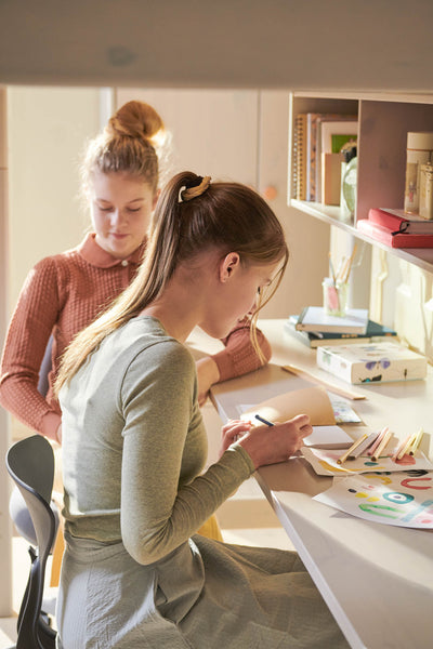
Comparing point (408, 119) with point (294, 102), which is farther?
point (294, 102)

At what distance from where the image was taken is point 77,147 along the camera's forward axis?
3.56 m

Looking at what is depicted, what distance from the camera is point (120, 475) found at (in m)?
1.19

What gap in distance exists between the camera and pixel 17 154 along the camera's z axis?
3.53 m

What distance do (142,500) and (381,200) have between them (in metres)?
1.17

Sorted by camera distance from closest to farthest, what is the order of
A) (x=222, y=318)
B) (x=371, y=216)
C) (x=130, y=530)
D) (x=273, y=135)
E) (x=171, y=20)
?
(x=171, y=20) → (x=130, y=530) → (x=222, y=318) → (x=371, y=216) → (x=273, y=135)

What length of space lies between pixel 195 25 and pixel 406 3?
107 mm

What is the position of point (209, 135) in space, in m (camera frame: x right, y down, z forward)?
(-0.03, -0.76, 3.08)

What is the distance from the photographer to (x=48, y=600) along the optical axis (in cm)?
218

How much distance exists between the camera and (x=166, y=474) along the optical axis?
3.56 feet

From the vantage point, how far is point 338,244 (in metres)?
2.99

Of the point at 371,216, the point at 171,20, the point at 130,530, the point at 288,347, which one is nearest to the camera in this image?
the point at 171,20

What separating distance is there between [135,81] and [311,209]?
76.7 inches

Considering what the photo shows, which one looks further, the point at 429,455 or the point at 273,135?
the point at 273,135

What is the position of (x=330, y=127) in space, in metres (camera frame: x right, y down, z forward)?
(0.34, -0.58, 2.24)

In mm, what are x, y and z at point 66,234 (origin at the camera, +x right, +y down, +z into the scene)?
(-709, -428, 3605)

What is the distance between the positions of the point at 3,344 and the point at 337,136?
3.71 ft

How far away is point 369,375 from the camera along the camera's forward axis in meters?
1.91

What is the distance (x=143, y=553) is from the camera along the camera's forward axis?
3.61 ft

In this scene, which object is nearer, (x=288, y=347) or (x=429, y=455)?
(x=429, y=455)

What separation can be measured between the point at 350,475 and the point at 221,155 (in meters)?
2.01

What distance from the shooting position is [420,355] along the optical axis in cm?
199

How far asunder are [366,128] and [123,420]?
1115 mm
